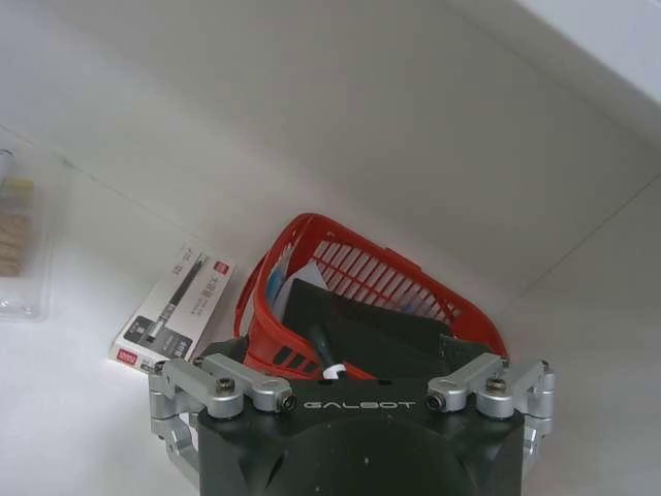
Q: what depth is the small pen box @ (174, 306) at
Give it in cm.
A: 35.3 centimetres
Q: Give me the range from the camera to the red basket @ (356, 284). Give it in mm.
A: 441 millimetres
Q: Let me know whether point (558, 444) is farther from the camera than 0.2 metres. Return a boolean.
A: True
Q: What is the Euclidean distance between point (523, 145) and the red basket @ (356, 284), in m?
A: 0.209 metres
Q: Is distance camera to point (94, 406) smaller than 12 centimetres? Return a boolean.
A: False
